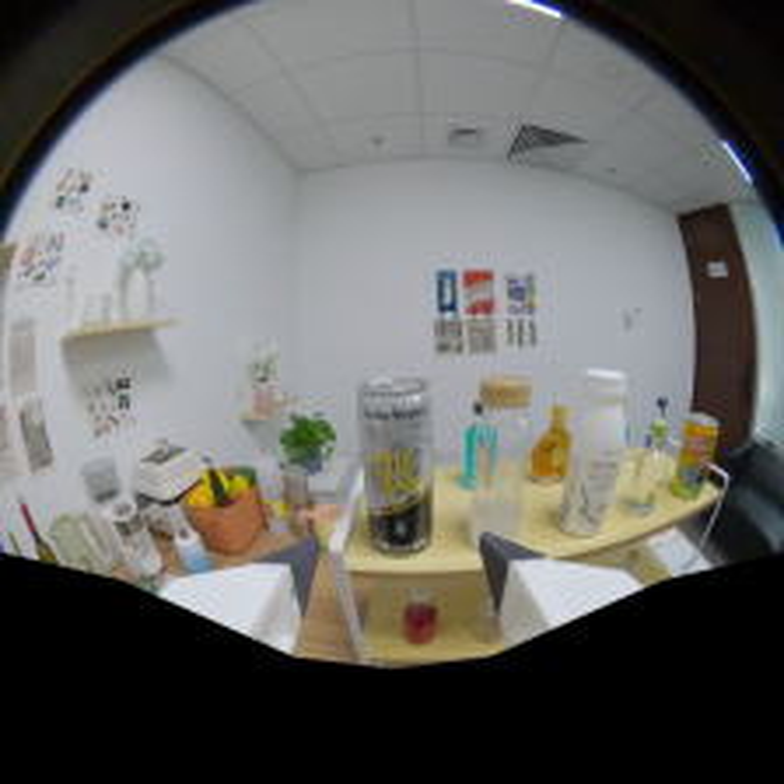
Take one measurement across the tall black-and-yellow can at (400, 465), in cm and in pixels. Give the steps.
Actual size: about 4.8 cm
Opposite edges: (365, 465), (432, 465)
Size in the image = 432 - 365 = 67 px
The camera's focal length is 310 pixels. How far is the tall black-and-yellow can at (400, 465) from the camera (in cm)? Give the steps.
Depth = focal length * actual size / size in the image = 310 * 4.8 / 67 = 22.2 cm
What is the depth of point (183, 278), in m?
0.874
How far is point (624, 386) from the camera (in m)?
0.194
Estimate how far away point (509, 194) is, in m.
1.724
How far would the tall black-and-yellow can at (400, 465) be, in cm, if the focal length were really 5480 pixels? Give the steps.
Depth = focal length * actual size / size in the image = 5480 * 4.8 / 67 = 392.6 cm
